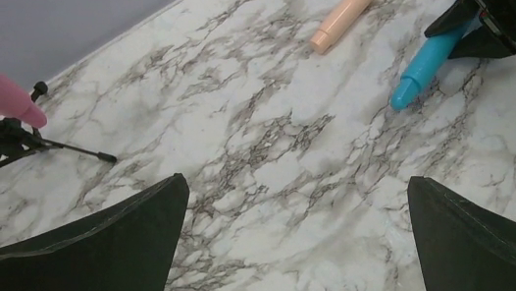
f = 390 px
[INFO] required lateral move for the pink microphone at pixel [16, 104]: left
[INFO] tool tip to the pink microphone at pixel [16, 104] along axis: 19.0 centimeters
